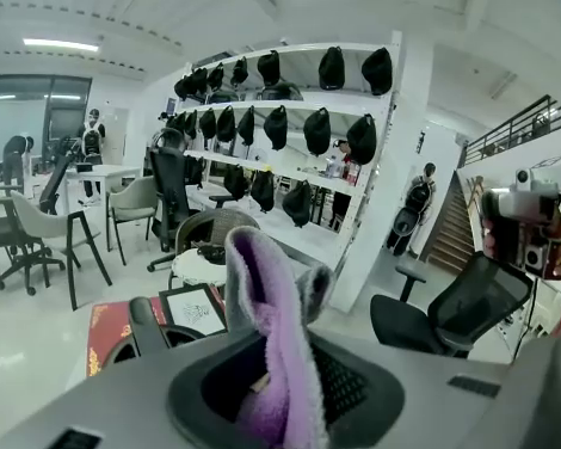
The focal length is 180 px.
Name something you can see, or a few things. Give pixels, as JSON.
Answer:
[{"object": "fuzzy purple cloth", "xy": [271, 296]}]

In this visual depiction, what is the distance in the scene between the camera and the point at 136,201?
1221mm

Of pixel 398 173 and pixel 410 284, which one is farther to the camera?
pixel 398 173

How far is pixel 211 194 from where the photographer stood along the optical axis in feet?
4.946

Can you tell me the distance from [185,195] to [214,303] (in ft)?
3.327

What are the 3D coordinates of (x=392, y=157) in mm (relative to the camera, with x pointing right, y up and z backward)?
(811, 503, -1165)

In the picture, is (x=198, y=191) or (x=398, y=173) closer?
(x=398, y=173)

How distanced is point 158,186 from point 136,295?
2.853ft

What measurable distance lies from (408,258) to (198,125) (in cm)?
364.0

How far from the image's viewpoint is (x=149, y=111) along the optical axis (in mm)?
3381

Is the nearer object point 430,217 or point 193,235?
point 193,235

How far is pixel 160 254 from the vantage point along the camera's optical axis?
5.291 feet

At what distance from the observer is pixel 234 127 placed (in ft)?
4.148

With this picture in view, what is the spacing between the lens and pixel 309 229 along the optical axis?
4.795ft

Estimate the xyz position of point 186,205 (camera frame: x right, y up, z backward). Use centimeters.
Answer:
(-65.3, 13.7, -117.1)

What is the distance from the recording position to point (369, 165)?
87.9cm

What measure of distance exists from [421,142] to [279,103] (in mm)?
7018

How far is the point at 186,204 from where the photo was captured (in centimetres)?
116.6
